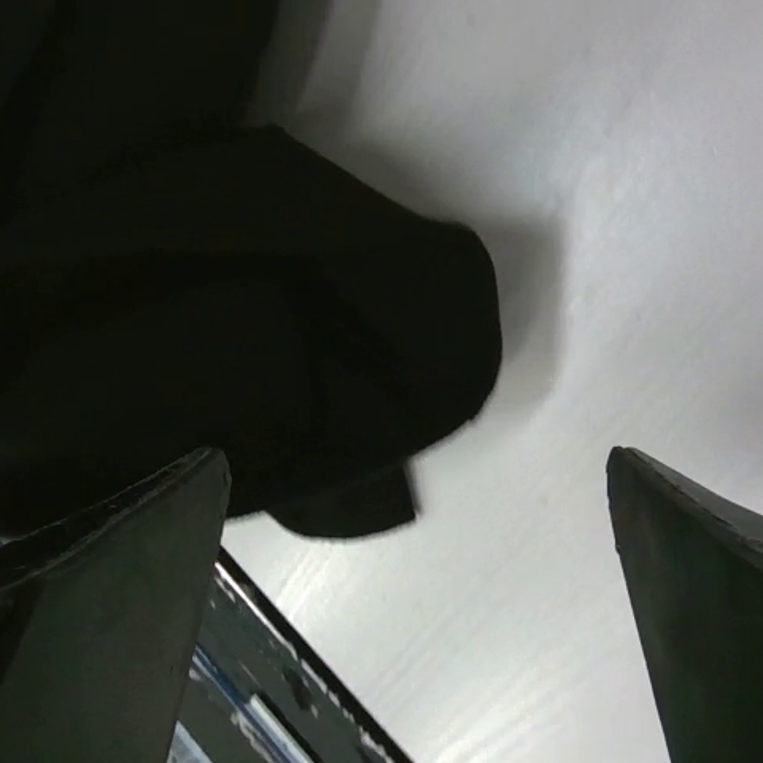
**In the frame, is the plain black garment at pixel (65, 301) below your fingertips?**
no

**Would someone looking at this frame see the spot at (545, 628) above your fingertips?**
no

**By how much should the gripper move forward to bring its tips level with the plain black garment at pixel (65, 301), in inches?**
approx. 2.8 in

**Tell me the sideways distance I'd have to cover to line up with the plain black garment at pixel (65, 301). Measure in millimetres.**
left by 108 mm

